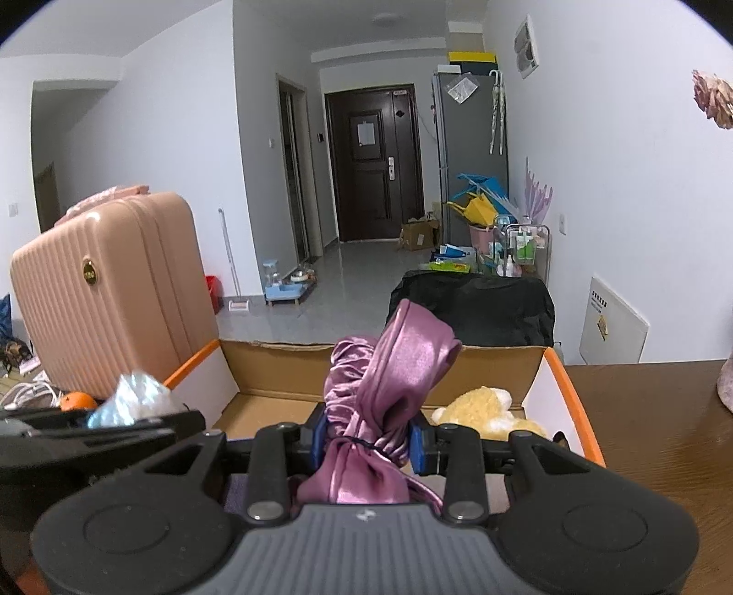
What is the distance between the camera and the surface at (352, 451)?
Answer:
4.0 inches
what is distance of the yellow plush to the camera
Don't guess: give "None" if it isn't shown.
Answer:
9.1 inches
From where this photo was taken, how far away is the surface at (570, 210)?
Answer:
49.6 inches
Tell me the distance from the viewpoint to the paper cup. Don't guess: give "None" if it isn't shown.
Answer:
None
